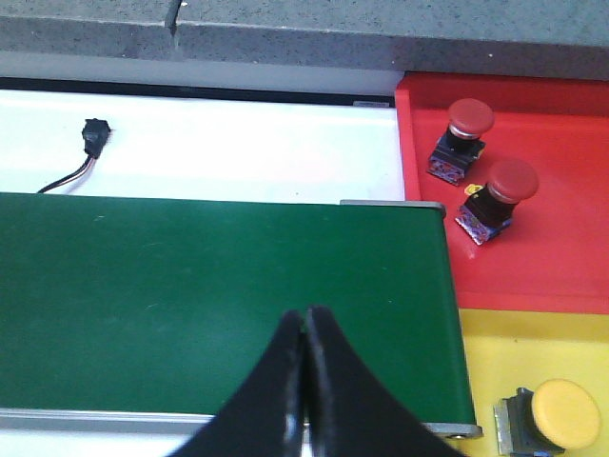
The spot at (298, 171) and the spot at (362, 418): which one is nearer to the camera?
spot at (362, 418)

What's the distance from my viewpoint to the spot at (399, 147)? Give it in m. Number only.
0.468

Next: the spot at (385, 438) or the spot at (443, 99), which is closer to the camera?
spot at (385, 438)

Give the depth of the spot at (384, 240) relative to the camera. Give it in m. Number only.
0.332

